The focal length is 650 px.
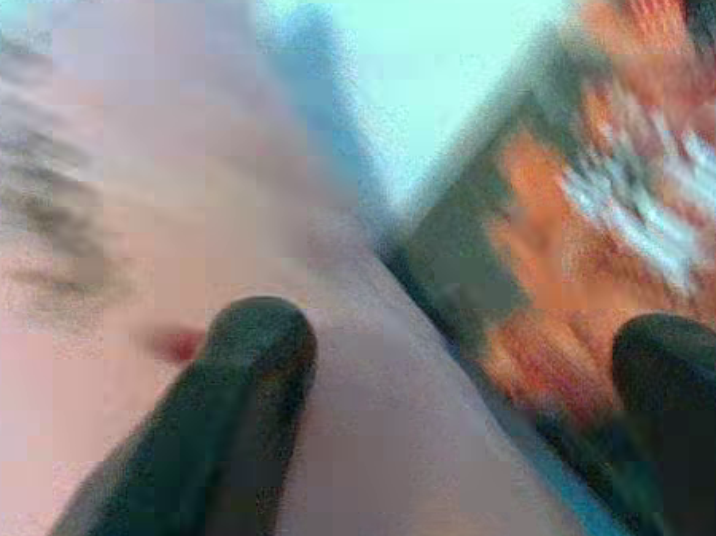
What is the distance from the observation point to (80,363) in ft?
0.37

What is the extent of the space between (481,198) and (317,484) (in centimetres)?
13.0

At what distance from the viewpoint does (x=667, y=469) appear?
0.09 metres

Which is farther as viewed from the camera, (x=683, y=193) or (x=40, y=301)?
(x=683, y=193)

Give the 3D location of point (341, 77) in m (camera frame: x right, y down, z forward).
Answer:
(-0.006, -0.075, 0.258)

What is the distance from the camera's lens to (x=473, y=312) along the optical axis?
0.20 meters

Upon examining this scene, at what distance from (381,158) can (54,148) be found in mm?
116

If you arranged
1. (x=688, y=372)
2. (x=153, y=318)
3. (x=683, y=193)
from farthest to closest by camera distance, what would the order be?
1. (x=683, y=193)
2. (x=153, y=318)
3. (x=688, y=372)

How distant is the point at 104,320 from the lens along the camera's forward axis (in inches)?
4.65

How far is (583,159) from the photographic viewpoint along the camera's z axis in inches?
7.37

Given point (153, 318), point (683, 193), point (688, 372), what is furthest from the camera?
point (683, 193)

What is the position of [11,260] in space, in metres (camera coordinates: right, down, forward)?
(-0.064, -0.001, 0.127)

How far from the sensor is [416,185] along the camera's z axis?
0.22m

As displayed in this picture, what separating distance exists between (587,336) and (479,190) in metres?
0.06

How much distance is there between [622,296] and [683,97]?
0.191 feet

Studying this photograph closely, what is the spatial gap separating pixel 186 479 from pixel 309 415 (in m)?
0.04

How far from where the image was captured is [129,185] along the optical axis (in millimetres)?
146

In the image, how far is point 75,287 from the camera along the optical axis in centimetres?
12.3

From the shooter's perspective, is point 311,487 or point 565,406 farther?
point 565,406

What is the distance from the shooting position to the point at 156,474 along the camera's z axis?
0.06 m

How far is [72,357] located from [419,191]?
0.14 m

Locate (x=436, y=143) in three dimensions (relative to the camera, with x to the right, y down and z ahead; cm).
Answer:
(2.7, -4.2, 22.2)

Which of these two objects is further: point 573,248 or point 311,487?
point 573,248
